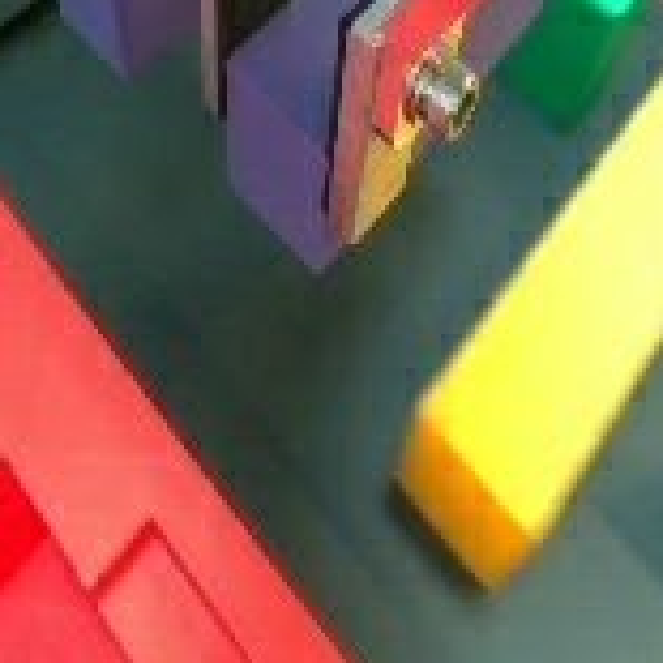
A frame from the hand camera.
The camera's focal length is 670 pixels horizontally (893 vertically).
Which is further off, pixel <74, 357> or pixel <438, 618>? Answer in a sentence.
Of pixel <74, 357> and pixel <438, 618>, the one farther from the camera is pixel <438, 618>.
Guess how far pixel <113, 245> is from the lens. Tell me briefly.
In camera coordinates, pixel <113, 245> has a depth of 0.232 meters.
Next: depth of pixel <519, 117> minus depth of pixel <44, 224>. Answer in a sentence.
The camera's distance to pixel <519, 117> is greater than its distance to pixel <44, 224> by 0.047 meters.
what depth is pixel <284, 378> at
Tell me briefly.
The image puts pixel <284, 378> at a depth of 0.220 meters.
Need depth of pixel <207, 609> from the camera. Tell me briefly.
Pixel <207, 609> sits 0.146 meters from the camera.
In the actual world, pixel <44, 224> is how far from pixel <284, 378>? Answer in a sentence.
Pixel <284, 378> lies at a distance from pixel <44, 224> of about 0.097 meters.
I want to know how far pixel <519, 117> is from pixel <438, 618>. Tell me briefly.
The Euclidean distance from pixel <519, 117> to pixel <438, 618> measures 0.157 meters.
